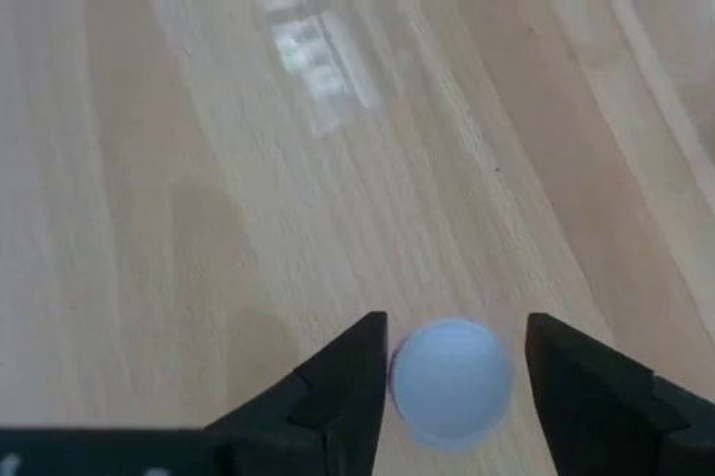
From the hand camera's perspective, the white cap located at (449, 374) is offset from the gripper centerline by 0.001 meters down.
The arm's lateral step to align the jaws with the white cap located at (449, 374) is 0.003 meters to the left.
From where the picture was taken, the white cap located at (449, 374) is about 0.098 meters away.
